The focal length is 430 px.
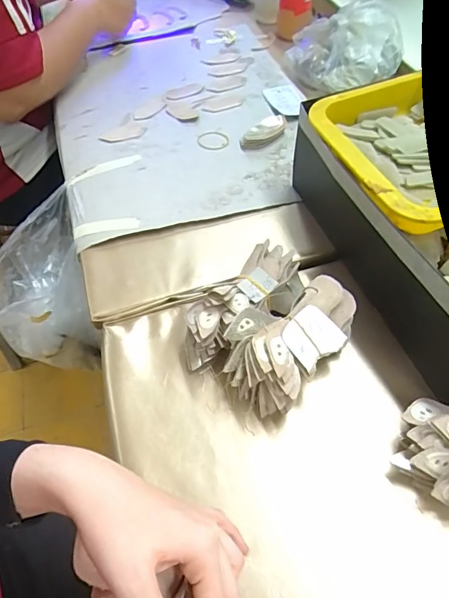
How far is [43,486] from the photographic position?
0.874ft

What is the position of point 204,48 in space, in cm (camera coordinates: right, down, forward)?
(-3.5, -45.0, 77.0)

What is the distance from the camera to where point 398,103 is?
47.2 centimetres

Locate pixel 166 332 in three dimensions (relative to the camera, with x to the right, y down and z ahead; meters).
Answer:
(-0.061, 0.035, 0.450)

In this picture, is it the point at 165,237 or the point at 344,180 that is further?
the point at 165,237

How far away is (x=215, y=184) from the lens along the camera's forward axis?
0.55 metres

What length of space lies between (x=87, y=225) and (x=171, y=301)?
15.6 cm

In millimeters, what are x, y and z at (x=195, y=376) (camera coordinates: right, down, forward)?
(-28, 75, 418)

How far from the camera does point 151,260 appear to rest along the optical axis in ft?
1.60

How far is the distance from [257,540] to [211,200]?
1.232ft

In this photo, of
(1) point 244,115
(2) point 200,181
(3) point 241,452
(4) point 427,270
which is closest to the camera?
(4) point 427,270

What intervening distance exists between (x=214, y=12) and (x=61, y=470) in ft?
2.90

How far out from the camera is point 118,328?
452mm

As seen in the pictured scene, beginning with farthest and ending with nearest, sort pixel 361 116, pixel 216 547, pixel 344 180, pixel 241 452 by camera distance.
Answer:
1. pixel 361 116
2. pixel 344 180
3. pixel 241 452
4. pixel 216 547

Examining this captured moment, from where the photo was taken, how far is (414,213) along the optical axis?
355 mm

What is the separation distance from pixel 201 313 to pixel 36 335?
1.069 ft

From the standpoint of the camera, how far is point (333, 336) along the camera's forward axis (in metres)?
0.39

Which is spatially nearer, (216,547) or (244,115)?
(216,547)

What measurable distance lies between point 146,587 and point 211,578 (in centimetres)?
4.0

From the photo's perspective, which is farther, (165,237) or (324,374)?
(165,237)

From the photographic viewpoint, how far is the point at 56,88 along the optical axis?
67.4cm

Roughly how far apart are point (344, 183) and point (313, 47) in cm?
35.2

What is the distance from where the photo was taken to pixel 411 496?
343 mm
